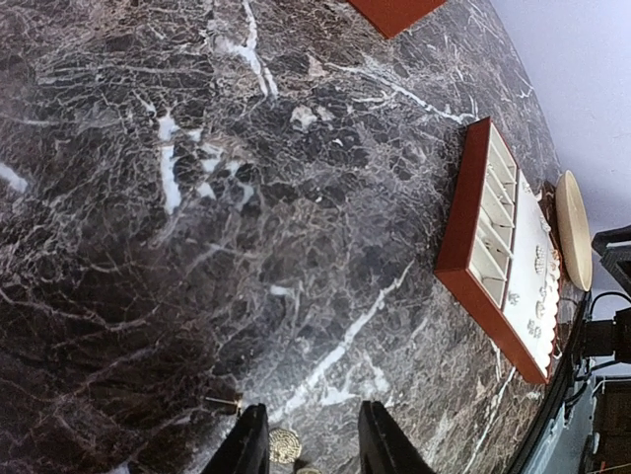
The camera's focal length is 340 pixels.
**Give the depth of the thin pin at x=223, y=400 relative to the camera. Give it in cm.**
I'd say 11.3 cm.

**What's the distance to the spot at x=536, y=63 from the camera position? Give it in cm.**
Close to 54.1 cm.

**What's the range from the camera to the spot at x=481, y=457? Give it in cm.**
Estimated at 21.1 cm.

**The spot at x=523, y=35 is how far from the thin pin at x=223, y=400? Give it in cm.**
Somewhere around 82.9 cm.

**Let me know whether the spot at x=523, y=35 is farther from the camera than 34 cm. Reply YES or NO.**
YES

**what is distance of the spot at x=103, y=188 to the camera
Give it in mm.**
That's 100 mm.

